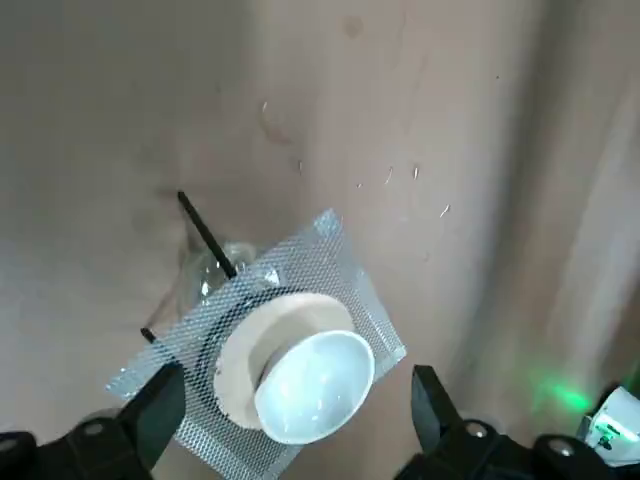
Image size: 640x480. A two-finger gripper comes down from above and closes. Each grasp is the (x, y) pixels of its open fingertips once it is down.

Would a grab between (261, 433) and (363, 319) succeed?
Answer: Yes

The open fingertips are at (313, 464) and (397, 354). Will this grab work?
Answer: No

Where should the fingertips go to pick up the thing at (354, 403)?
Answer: [[236, 422], [363, 316]]

